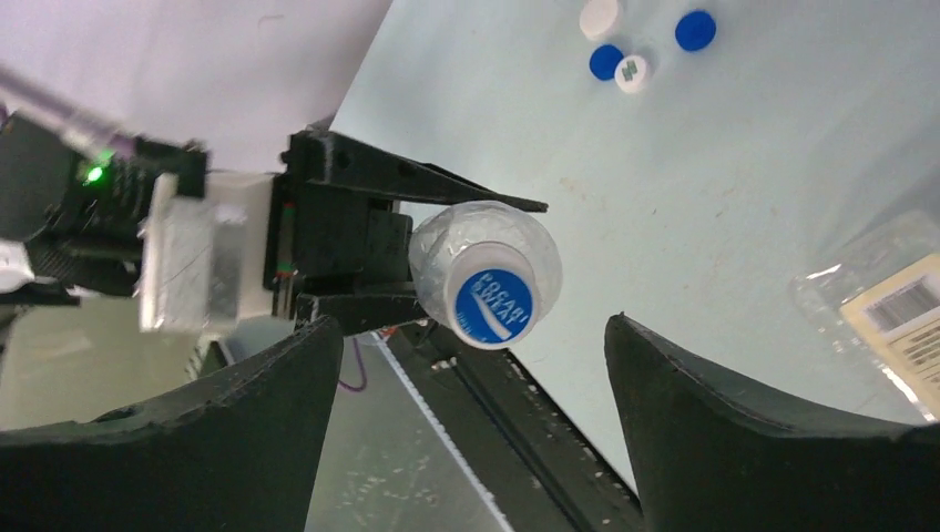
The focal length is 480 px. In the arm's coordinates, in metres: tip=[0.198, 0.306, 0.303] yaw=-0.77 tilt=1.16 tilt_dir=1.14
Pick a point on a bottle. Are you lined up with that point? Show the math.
Bottle: at (484, 261)
Spot straight below the gripper: (471, 323)
Gap right in the image: about 0.005 m
Gap up in the image: about 0.019 m
Image right, in the arm's axes = (cos(yaw), sin(yaw)) = (cos(-0.77), sin(-0.77)) = (0.718, -0.696)
Image up, in the arm's axes = (-sin(yaw), cos(yaw)) = (0.696, 0.718)
Move = gap right * image right + gap up * image up = 0.005 * (0.718, -0.696) + 0.019 * (0.696, 0.718) = (0.017, 0.010) m
New position = tip + move = (0.198, 0.306) + (0.017, 0.010) = (0.215, 0.316) m
Length of the move = sqrt(0.017^2 + 0.010^2) = 0.01972 m
Lined up (within 0.02 m)? 0.01972 < 0.02, so yes
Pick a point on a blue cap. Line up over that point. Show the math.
Blue cap: at (609, 55)
Spot straight below the gripper: (471, 323)
Gap right in the image: about -0.055 m (as if seen from straight overhead; perspective puts the point's pixel right of the landing spot)
Gap up in the image: about 0.253 m
Image right, in the arm's axes = (cos(yaw), sin(yaw)) = (cos(-0.77), sin(-0.77)) = (0.718, -0.696)
Image up, in the arm's axes = (-sin(yaw), cos(yaw)) = (0.696, 0.718)
Move = gap right * image right + gap up * image up = -0.055 * (0.718, -0.696) + 0.253 * (0.696, 0.718) = (0.137, 0.220) m
New position = tip + move = (0.198, 0.306) + (0.137, 0.220) = (0.335, 0.526) m
Length of the move = sqrt(0.137^2 + 0.220^2) = 0.259 m
Already lined up (within 0.02 m)? 0.259 >= 0.02, so no
